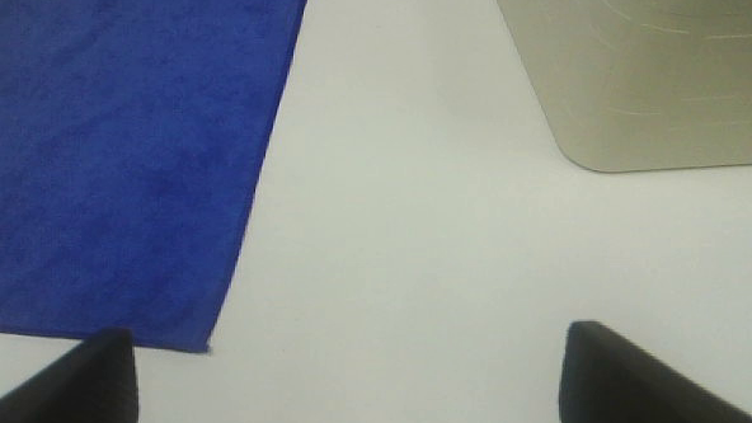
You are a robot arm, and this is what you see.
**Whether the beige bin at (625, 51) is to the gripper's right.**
yes

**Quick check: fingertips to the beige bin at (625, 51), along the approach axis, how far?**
0.280 metres in the pointing direction.

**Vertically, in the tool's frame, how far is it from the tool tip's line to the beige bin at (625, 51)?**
I'd say 0.022 metres up.

